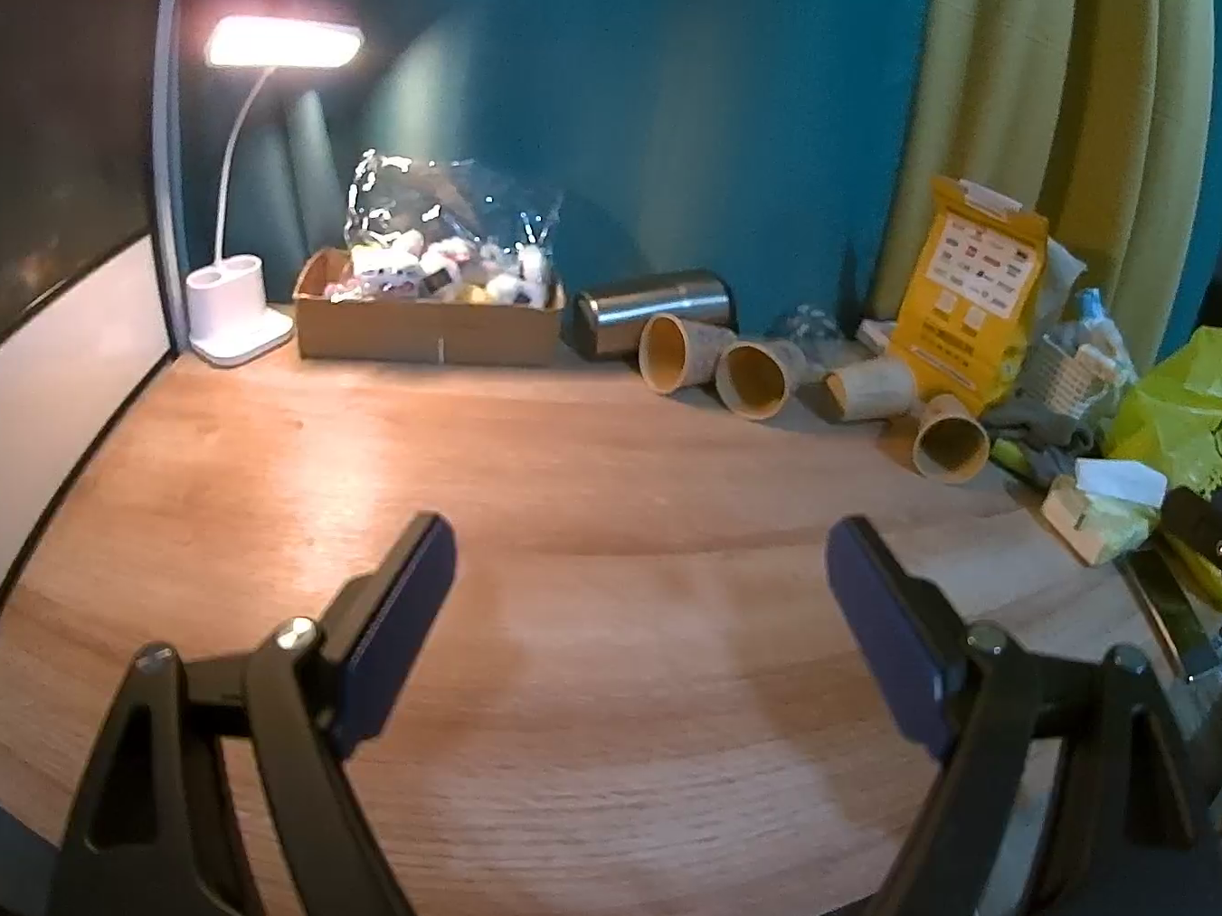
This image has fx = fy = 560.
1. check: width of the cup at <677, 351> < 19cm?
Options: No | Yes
Yes
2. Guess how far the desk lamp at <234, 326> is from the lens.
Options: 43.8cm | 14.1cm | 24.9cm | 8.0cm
43.8cm
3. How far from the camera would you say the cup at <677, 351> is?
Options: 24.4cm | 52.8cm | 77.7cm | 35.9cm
52.8cm
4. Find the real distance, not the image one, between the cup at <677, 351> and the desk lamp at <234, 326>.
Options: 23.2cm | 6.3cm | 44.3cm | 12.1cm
44.3cm
